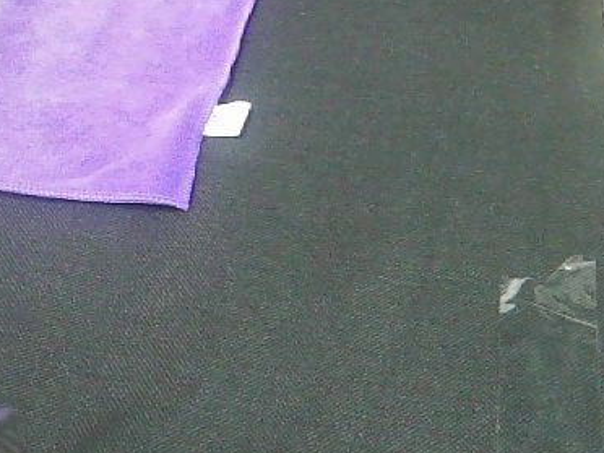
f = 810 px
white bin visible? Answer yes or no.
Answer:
no
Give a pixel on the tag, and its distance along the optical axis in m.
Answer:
(231, 119), 0.448 m
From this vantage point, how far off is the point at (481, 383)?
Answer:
~0.355 m
